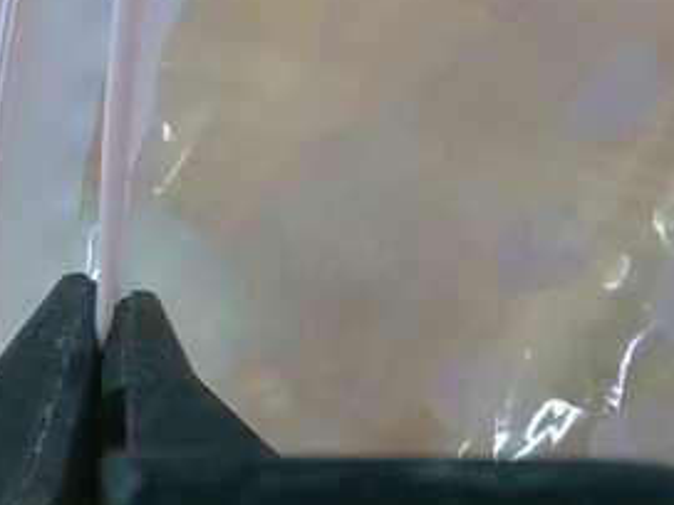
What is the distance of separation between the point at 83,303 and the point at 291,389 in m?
0.218

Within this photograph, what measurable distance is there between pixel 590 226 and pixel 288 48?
0.375 ft

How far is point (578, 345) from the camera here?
31.5 centimetres

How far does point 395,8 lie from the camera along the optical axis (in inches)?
13.65

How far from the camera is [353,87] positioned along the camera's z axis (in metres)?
0.349

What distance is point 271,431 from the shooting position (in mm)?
346

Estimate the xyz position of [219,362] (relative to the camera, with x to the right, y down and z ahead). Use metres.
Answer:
(-0.040, 0.036, 0.355)

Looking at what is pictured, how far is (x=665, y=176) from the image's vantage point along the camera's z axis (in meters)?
0.312

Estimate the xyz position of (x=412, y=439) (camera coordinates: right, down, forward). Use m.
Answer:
(0.021, 0.055, 0.329)

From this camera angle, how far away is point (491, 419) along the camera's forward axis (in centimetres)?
32.1

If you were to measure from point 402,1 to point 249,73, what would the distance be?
0.189ft

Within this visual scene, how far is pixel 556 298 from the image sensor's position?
31.9 cm

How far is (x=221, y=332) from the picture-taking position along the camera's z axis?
356mm

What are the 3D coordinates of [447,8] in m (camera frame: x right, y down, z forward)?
(0.033, -0.077, 0.341)

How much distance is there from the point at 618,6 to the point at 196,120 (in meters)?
0.140

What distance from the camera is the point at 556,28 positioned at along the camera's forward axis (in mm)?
327
